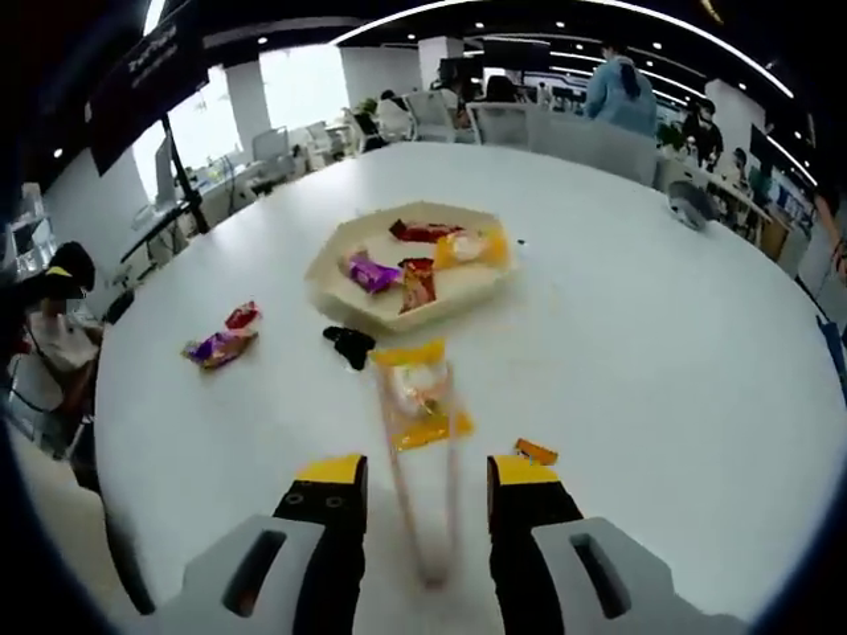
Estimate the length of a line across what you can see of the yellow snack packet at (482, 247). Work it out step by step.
Physical size ≈ 7.3 cm
Edges: (436, 249), (508, 246)
Apparent size = √((508 − 436)² + (249 − 246)²) = 72 px
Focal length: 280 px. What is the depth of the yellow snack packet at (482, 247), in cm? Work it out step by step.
Depth = focal length × physical size / apparent size = 280 × 7.3 / 72 = 28.4 cm
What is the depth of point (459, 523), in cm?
12.6
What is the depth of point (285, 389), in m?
0.197
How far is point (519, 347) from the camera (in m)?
0.207
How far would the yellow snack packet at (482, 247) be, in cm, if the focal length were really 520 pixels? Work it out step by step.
Depth = focal length × physical size / apparent size = 520 × 7.3 / 72 = 52.7 cm
